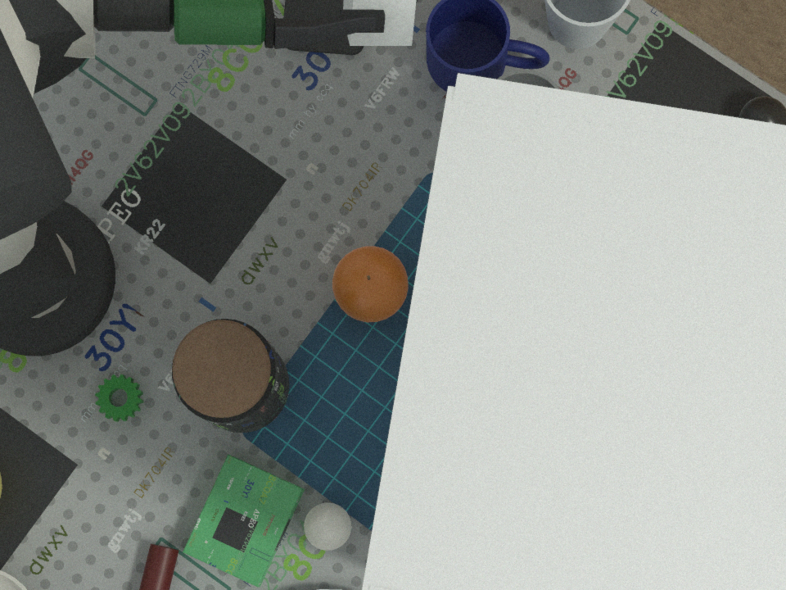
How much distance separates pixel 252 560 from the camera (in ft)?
4.604

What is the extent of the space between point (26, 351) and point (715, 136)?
31.21 inches

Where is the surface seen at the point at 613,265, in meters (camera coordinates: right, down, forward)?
(0.104, -0.014, 0.791)

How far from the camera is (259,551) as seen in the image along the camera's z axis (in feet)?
4.607

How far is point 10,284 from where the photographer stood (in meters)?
1.241

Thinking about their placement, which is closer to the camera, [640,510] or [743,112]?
[640,510]

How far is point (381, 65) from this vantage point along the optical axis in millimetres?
1490

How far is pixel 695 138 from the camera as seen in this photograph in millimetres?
798

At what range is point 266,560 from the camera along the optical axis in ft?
4.603

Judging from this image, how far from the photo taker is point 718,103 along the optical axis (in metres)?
1.478

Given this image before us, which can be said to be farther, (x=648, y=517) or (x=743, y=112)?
(x=743, y=112)

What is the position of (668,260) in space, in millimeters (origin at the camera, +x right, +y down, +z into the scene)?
(129, -16, 790)

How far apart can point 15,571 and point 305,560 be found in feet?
0.814

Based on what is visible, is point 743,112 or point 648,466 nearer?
point 648,466

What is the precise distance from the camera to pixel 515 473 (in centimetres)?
77.8

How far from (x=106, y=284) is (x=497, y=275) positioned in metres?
0.707

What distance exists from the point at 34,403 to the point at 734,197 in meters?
0.823

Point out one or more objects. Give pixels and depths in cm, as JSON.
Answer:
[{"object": "gear", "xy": [109, 392], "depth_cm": 144.2}, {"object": "ball", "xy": [327, 526], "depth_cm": 139.1}]
